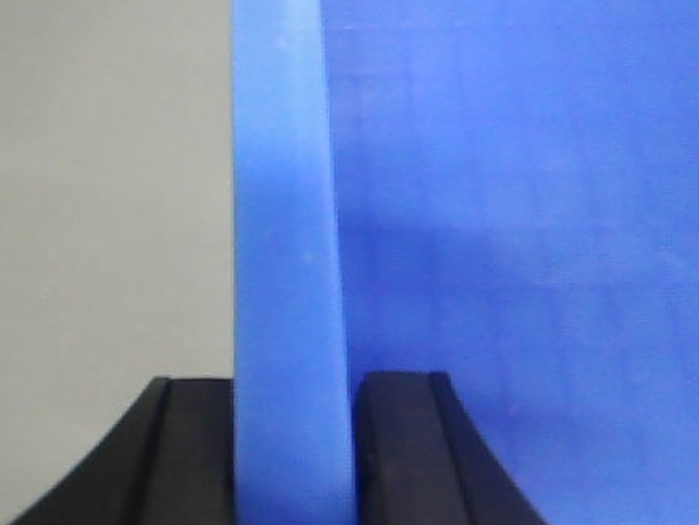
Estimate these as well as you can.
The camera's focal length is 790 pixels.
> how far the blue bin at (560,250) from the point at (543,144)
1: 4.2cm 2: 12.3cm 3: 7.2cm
1
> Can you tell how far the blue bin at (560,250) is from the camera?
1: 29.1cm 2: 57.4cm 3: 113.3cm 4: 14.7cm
1
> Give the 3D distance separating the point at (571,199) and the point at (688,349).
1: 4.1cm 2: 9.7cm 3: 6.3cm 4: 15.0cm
3
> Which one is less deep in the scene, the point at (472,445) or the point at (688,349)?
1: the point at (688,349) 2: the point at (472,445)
2
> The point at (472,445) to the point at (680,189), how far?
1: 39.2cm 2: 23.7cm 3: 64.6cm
2
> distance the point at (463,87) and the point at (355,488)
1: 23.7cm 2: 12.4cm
1
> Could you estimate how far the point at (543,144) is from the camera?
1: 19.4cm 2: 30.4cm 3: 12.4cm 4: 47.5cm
2
